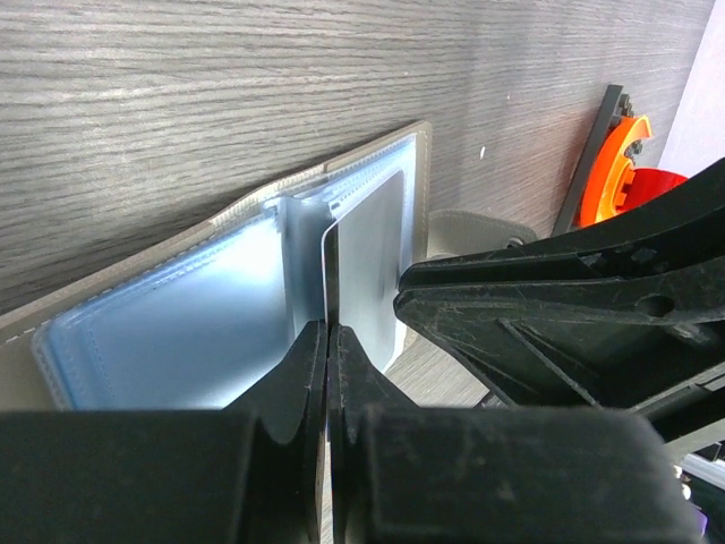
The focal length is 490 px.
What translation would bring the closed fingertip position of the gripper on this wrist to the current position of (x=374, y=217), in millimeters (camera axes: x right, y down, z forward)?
(16, -37, 15)

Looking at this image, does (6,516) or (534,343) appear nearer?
(6,516)

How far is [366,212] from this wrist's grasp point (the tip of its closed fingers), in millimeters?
41

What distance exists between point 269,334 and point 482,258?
8.6cm

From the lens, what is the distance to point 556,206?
1.159 ft

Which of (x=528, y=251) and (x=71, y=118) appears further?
(x=528, y=251)

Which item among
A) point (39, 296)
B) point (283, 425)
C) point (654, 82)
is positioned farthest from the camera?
point (654, 82)

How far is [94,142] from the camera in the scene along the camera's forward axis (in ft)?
0.307

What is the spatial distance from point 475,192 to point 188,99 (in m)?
0.162

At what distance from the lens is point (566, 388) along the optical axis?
6.96 inches

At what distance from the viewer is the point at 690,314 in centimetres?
14.1

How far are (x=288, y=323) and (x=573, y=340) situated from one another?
0.096 metres

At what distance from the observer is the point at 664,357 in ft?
0.528

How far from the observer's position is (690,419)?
165mm

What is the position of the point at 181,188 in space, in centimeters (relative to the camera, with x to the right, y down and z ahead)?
(-4.3, -2.0, 11.2)

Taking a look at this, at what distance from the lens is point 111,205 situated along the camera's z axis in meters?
0.100

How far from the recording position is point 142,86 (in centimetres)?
9.8

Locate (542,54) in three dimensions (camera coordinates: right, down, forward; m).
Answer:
(0.089, -0.109, 0.249)

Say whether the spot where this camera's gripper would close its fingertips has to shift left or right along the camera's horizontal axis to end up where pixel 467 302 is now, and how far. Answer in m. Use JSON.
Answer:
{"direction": "right", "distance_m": 0.047}

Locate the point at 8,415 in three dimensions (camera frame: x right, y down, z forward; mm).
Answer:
(-25, 10, 33)

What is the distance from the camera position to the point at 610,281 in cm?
15.9

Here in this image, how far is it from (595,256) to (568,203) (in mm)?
200

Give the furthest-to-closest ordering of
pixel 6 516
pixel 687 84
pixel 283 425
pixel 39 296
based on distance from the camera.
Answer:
pixel 687 84, pixel 39 296, pixel 283 425, pixel 6 516

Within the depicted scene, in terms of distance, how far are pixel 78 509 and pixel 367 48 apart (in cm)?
14.5

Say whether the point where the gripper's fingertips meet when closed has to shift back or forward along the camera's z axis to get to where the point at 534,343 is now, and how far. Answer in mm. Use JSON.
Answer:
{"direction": "forward", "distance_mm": 20}

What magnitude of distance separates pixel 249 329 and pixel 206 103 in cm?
5.9
